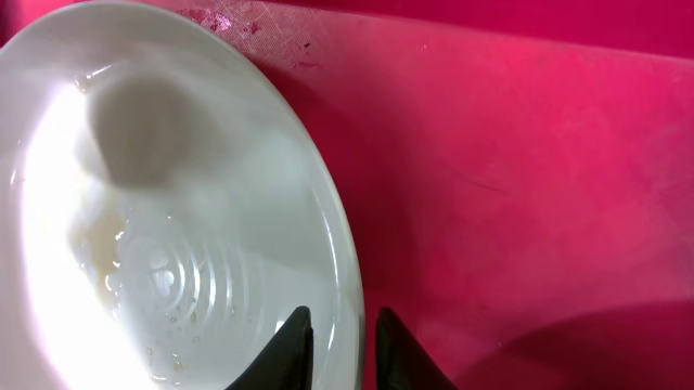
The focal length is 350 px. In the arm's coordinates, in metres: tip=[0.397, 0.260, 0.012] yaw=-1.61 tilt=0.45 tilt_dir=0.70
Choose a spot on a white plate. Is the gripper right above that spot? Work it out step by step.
White plate: pixel (175, 237)
Spot straight below the gripper: (357, 303)
Error right in the image ≈ -0.072 m
Error up in the image ≈ 0.015 m
Image right, in the arm's axes = (cos(yaw), sin(yaw)) = (cos(-1.61), sin(-1.61)) = (-0.039, -0.999)
Image up, in the arm's axes = (-sin(yaw), cos(yaw)) = (0.999, -0.039)
Move = error right * image right + error up * image up = -0.072 * (-0.039, -0.999) + 0.015 * (0.999, -0.039) = (0.018, 0.071) m
New position = tip + move = (0.397, 0.260) + (0.018, 0.071) = (0.415, 0.331) m
Distance to move = sqrt(0.018^2 + 0.071^2) = 0.073 m
Lined up (within 0.02 m)? 0.073 >= 0.02, so no
